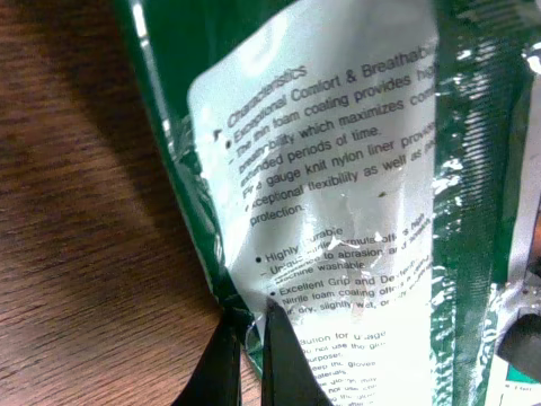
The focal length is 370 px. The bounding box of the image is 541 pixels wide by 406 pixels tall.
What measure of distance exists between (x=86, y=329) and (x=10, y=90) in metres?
0.050

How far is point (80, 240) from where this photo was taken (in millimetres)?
68

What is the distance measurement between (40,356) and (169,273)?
3.2 cm

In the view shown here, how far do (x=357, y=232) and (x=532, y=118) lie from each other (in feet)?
0.192

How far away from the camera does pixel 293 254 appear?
0.088 metres

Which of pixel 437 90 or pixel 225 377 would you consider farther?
pixel 437 90

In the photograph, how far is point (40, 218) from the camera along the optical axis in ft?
0.207

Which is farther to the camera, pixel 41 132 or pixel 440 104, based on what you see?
pixel 440 104

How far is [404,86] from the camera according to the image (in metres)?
0.080

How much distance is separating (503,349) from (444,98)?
9.8 centimetres

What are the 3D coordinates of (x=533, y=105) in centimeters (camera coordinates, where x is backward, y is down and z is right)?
(-10.1, -2.6, 6.9)

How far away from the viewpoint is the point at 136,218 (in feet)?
0.238

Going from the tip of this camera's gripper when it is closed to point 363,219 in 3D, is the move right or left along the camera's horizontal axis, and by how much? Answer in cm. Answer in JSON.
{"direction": "right", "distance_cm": 3.1}

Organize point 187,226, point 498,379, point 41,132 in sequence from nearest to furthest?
point 41,132
point 187,226
point 498,379

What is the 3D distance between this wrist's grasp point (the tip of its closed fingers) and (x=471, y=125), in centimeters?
7.9

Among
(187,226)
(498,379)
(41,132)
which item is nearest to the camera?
(41,132)

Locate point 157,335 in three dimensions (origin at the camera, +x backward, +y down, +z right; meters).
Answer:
(-0.086, 0.032, -0.027)

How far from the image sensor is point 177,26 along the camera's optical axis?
0.060 m

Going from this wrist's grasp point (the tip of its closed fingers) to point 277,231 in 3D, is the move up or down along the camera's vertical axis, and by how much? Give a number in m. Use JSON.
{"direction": "up", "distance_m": 0.027}

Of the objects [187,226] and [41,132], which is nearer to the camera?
[41,132]

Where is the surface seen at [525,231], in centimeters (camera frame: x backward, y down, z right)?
(-11.9, 0.9, 7.9)

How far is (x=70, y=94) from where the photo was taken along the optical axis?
58 mm

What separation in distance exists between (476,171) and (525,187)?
2.1 cm

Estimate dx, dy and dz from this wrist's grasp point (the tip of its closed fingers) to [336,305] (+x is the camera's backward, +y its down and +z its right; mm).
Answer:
(-3, -7, 26)

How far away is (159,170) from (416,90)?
58 millimetres

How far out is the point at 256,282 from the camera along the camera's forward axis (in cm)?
8.9

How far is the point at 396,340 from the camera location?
0.360 ft
